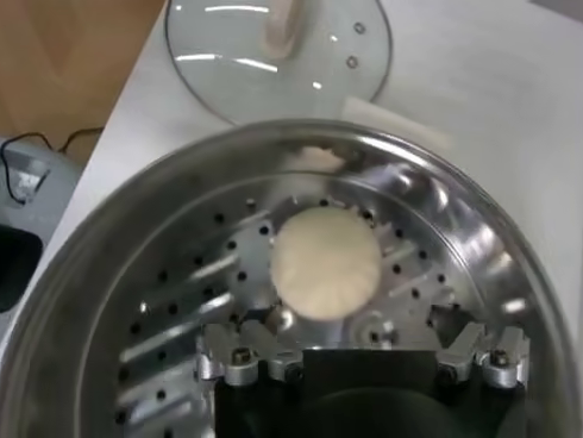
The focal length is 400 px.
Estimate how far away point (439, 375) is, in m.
0.153
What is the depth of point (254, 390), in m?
0.143
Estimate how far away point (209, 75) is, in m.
0.468
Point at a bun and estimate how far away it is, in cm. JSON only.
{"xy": [323, 264], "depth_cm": 24.3}
